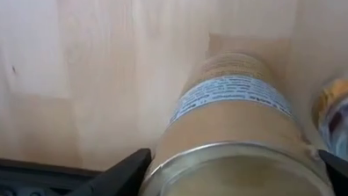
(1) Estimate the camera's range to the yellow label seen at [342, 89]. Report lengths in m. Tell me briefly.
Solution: The yellow label seen at [342, 89] is at a depth of 0.148 m.
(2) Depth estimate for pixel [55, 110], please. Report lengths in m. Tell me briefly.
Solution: The camera is separated from pixel [55, 110] by 0.211 m.
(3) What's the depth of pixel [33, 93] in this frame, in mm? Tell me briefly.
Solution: In camera coordinates, pixel [33, 93] has a depth of 210 mm.
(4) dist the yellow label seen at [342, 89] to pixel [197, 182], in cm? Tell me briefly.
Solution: As the crow flies, the yellow label seen at [342, 89] to pixel [197, 182] is 11.4 cm.
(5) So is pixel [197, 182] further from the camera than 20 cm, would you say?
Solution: no
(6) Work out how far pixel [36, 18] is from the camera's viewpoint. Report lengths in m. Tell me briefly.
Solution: The depth of pixel [36, 18] is 0.188 m.
